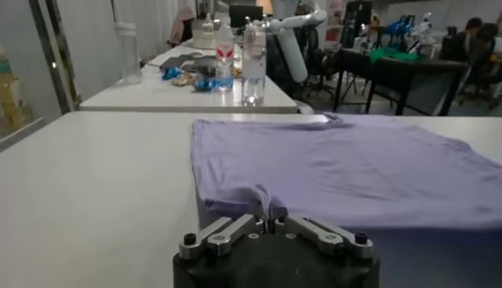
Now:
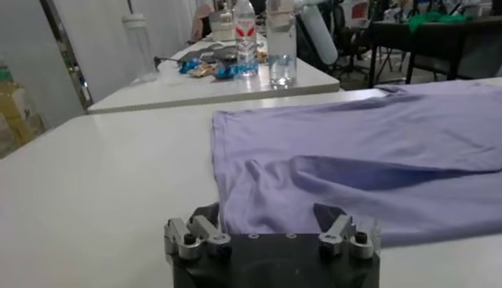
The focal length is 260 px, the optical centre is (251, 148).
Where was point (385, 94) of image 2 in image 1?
[327, 120]
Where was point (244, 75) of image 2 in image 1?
[220, 89]
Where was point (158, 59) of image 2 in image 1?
[143, 64]
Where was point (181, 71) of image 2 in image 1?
[163, 77]
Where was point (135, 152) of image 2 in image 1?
[129, 147]
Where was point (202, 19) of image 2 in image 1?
[184, 22]
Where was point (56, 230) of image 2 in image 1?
[78, 197]
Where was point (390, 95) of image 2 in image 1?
[330, 121]
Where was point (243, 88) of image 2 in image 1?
[218, 102]
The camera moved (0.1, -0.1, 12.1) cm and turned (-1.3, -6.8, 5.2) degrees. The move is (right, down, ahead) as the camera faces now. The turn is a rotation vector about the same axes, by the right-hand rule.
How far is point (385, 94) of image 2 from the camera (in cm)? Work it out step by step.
Same point in image 1: (327, 120)
Lens distortion: small
Without the rotation = (327, 120) rotated by (1.3, 6.8, -5.2) degrees = (359, 104)
Shift in x = 359 - 385 = -26 px
Pixels from centre = 359 - 251 = 108 px
Depth = (focal length * move right - pixels from centre * move ahead) / shift = (260 * 0.1 - 108 * 12.1) / (-26) = (26 - 1306.8) / (-26) = -1280.8 / (-26) = 49.3 cm
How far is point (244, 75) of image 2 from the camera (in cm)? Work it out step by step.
Same point in image 1: (220, 89)
Lens distortion: small
Without the rotation = (220, 89) rotated by (1.3, 6.8, -5.2) degrees = (245, 85)
Shift in y = 85 - 75 = 10 px
Pixels from centre = 85 - 148 = -63 px
Depth = (focal length * move down - pixels from centre * move ahead) / shift = (260 * (-0.1) - (-63) * 12.1) / 10 = (-26 - (-762.3)) / 10 = 736.3 / 10 = 73.6 cm
